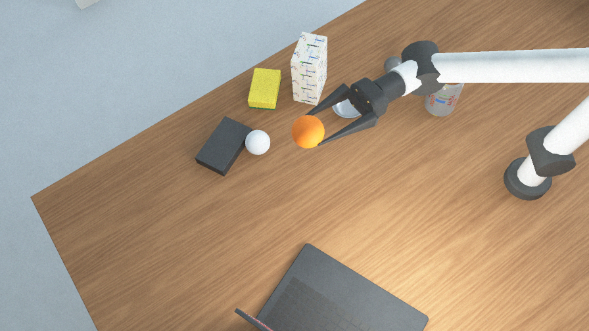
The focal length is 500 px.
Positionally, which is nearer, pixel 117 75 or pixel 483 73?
pixel 483 73

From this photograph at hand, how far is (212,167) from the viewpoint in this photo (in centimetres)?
119.6

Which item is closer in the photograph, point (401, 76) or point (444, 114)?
point (401, 76)

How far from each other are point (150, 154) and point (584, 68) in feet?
3.094

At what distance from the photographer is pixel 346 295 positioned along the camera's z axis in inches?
41.42

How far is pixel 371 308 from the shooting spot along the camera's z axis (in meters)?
1.037

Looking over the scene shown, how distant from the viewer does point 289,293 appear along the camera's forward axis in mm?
1059

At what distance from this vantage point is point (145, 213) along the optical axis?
117.4 cm

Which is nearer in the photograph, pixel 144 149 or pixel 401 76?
pixel 401 76

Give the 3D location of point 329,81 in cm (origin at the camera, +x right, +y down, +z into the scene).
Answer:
(9.1, -22.3, 132.4)

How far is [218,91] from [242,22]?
103.9 centimetres

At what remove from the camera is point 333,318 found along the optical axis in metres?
1.031

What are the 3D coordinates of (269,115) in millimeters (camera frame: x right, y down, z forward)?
(-63, -129, 1283)

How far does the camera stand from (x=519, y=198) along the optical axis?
114.1 centimetres

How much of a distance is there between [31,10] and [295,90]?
1.741m

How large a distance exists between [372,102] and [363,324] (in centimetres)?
45.2

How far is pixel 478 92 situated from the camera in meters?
1.285
